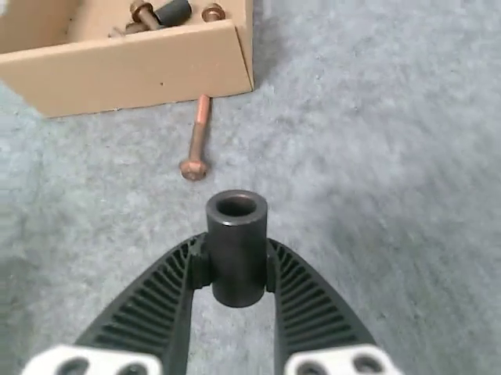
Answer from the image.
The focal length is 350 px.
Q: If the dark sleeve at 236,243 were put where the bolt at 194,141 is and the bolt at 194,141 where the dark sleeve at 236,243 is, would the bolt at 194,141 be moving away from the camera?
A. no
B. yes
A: A. no
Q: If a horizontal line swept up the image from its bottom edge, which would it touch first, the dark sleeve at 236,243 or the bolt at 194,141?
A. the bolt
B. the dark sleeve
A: B. the dark sleeve
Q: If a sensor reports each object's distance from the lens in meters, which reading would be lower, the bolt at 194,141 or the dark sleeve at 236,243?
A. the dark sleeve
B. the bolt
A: A. the dark sleeve
